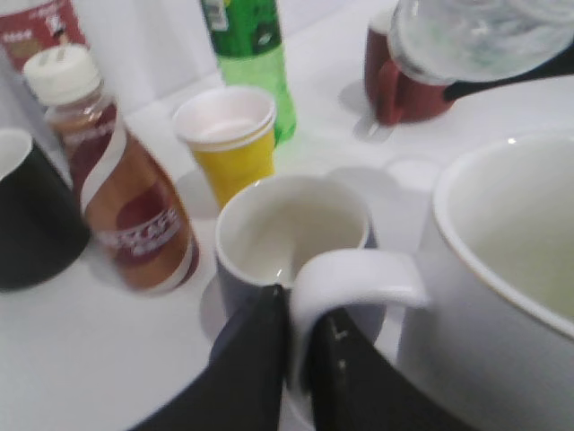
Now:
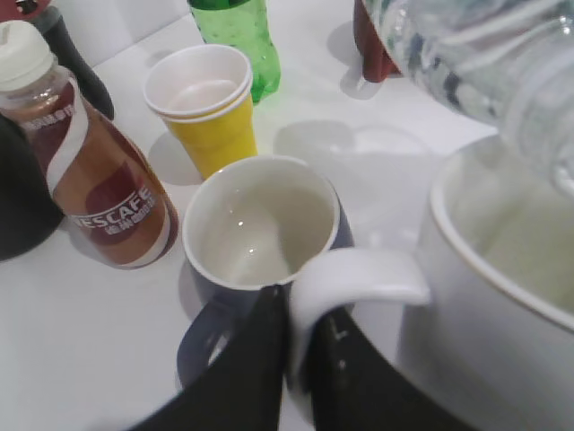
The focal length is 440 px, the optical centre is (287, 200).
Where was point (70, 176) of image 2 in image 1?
[104, 191]
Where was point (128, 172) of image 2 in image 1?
[159, 192]
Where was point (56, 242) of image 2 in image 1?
[76, 273]
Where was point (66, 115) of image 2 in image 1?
[107, 131]
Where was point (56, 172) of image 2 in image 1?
[92, 187]
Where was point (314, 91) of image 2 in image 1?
[329, 136]
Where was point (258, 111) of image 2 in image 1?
[276, 154]
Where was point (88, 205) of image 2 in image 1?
[119, 220]
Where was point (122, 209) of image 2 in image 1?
[150, 228]
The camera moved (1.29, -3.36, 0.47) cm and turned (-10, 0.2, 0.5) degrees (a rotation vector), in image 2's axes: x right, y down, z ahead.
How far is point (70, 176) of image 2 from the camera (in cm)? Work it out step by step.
In image 1: (104, 191)
Lens distortion: small
Without the rotation = (104, 191) rotated by (10, -0.2, -0.5) degrees = (98, 115)
Disparity in y = 115 − 176 = -61 px
Pixels from centre = 115 − 200 = -85 px
Depth = (focal length × move down − pixels from centre × move ahead) / disparity = (440 × (-3.36) − (-85) × 0.47) / (-61) = (-1478.4 − (-39.95)) / (-61) = -1438.45 / (-61) = 23.6 cm
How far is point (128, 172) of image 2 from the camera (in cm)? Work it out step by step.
In image 1: (159, 192)
Lens distortion: small
Without the rotation = (159, 192) rotated by (10, -0.2, -0.5) degrees = (155, 115)
Disparity in y = 115 − 172 = -57 px
Pixels from centre = 115 − 200 = -85 px
Depth = (focal length × move down − pixels from centre × move ahead) / disparity = (440 × (-3.36) − (-85) × 0.47) / (-57) = (-1478.4 − (-39.95)) / (-57) = -1438.45 / (-57) = 25.2 cm
